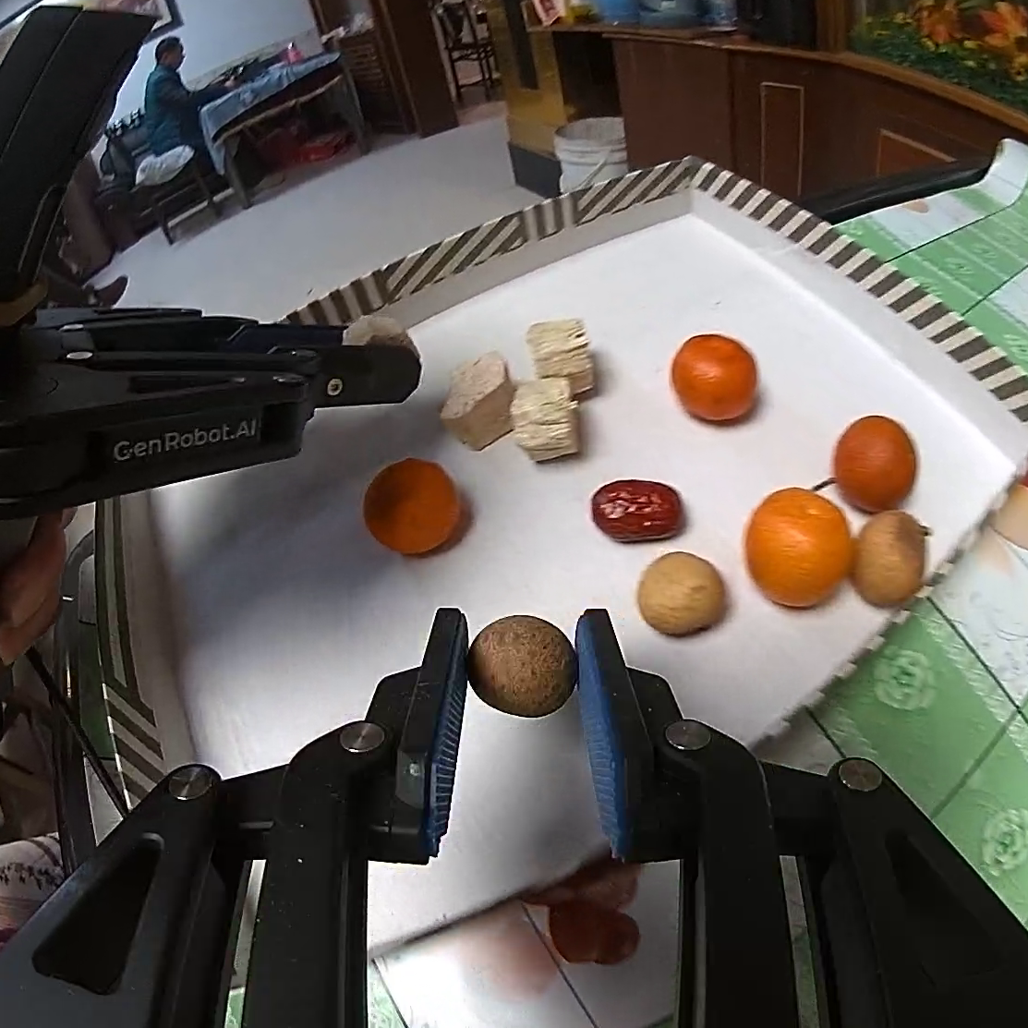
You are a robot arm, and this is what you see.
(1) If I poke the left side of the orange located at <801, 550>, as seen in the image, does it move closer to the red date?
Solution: No.
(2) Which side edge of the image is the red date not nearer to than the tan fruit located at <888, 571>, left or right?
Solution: Right.
